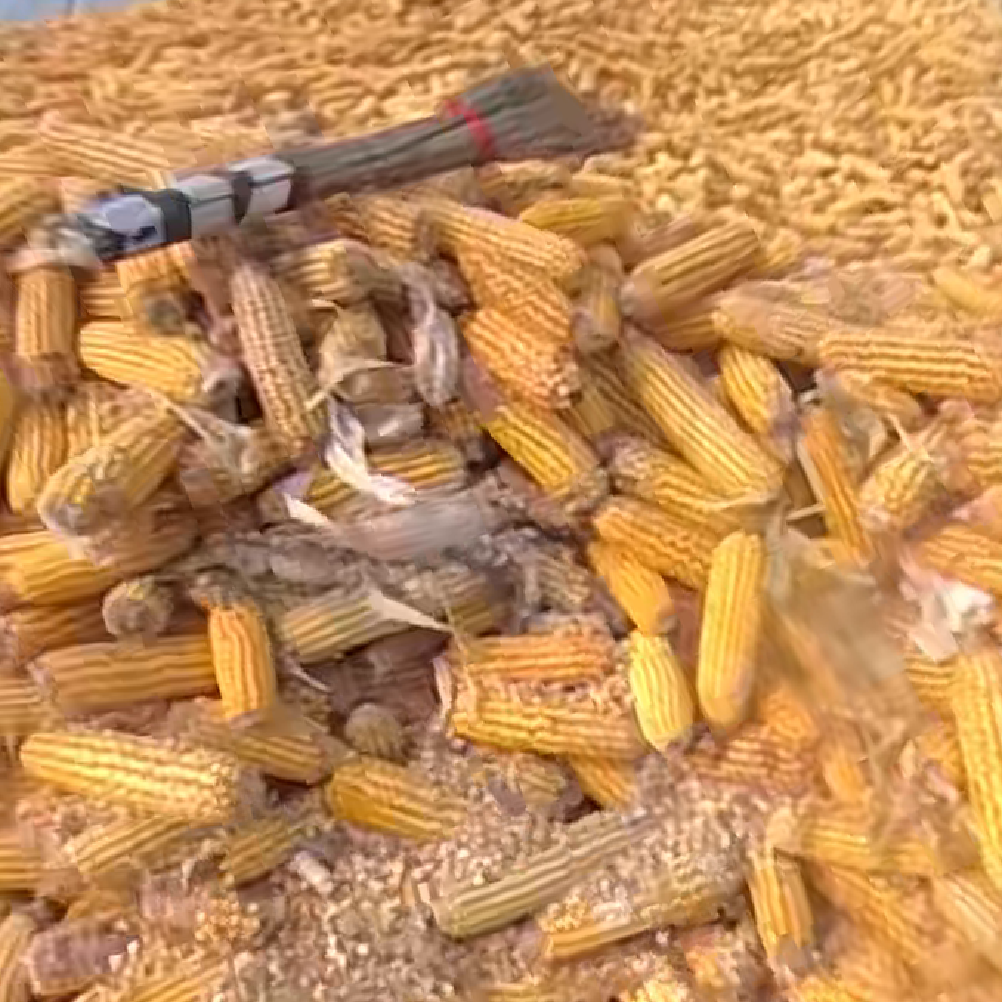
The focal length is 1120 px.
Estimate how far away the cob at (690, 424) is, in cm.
93.4
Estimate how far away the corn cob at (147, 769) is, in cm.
80.8
